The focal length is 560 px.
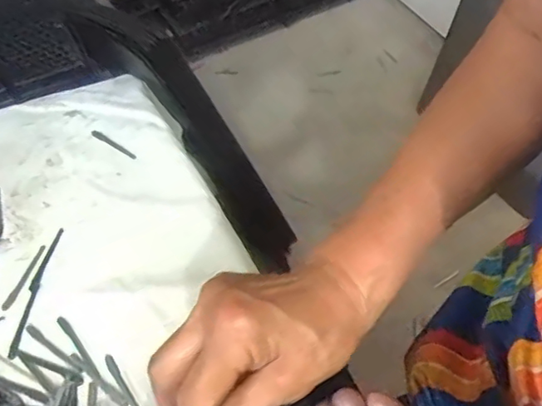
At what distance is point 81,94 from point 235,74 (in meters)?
0.944

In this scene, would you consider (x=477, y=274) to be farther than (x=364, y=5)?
No

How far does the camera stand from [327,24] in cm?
166.7

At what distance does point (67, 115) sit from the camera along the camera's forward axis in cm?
65.0

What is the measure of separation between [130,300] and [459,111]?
0.301 metres

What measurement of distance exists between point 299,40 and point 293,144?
1.419 feet

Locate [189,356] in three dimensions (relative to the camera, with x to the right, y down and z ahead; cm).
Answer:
(-4.2, 7.9, 28.9)

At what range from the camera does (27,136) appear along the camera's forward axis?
63.1cm

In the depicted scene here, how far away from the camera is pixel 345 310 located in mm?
299

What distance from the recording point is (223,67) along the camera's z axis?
1.594 m

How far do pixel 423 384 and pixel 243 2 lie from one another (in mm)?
1395

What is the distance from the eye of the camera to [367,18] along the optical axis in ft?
5.410

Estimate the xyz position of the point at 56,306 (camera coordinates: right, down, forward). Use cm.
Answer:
(-18.3, 8.8, 48.1)

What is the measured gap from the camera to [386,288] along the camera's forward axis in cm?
31.0

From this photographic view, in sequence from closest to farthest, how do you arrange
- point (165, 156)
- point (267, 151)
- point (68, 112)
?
point (165, 156) → point (68, 112) → point (267, 151)

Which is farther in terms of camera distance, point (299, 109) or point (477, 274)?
point (299, 109)

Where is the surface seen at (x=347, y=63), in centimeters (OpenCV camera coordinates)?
(21.1, -38.6, 156.4)

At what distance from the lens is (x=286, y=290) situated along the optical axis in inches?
11.80

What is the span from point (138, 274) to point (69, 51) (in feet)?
1.447

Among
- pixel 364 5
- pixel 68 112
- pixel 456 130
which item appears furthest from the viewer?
pixel 364 5

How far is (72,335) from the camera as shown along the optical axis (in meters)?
0.466

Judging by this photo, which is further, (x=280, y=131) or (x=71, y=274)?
(x=280, y=131)

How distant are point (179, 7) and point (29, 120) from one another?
0.990 meters
